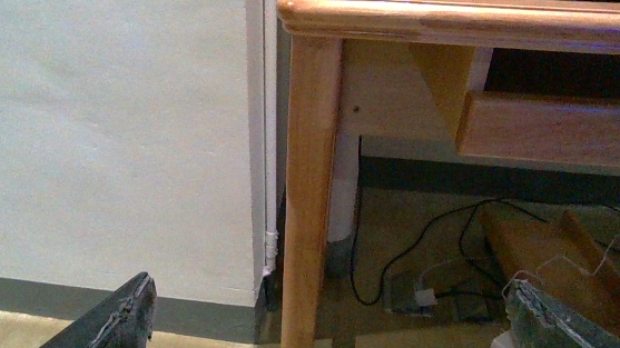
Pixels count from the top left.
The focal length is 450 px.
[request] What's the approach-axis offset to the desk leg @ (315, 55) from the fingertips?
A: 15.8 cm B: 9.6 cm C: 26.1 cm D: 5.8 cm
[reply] C
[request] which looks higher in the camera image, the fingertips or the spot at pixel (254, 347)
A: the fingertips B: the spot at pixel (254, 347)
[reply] A
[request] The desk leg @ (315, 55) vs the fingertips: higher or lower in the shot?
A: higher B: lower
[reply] A
